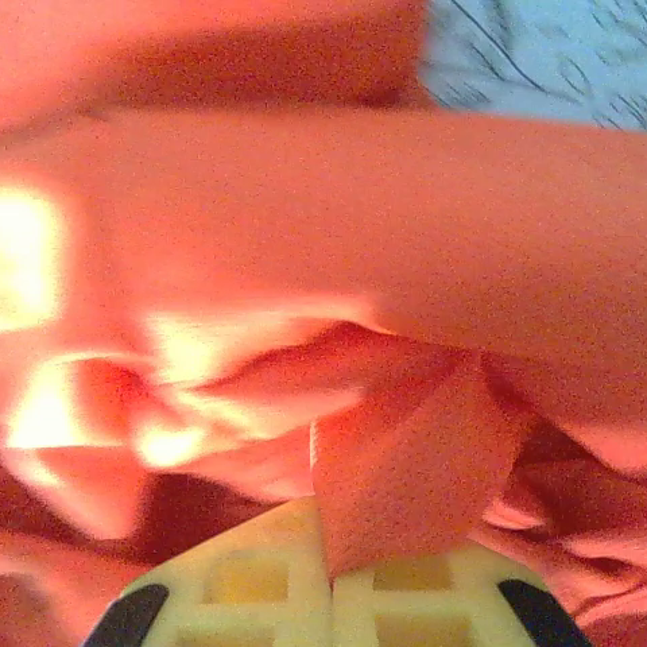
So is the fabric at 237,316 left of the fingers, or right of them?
left
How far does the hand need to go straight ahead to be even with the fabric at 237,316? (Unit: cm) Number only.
2.3
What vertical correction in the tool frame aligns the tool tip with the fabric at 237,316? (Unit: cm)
up 3.0
